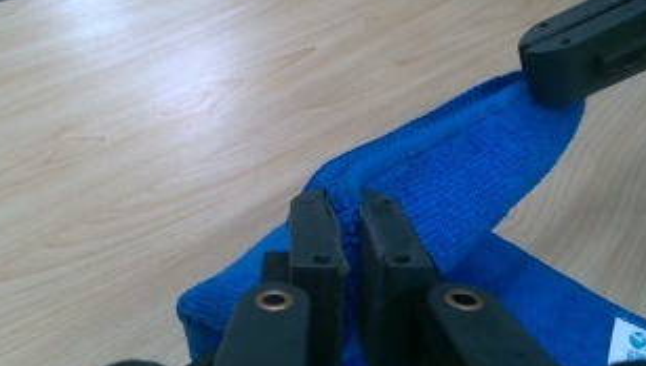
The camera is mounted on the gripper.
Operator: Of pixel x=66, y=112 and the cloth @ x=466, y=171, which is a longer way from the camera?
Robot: Pixel x=66, y=112.
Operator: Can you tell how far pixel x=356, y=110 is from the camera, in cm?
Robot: Approx. 30 cm.
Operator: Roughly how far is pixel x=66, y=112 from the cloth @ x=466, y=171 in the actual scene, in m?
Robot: Approx. 0.23 m.
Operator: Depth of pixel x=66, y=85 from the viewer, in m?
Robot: Approx. 0.28 m.
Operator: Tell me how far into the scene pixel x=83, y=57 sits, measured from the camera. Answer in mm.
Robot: Approx. 298 mm.
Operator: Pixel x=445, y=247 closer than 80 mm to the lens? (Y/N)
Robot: N.
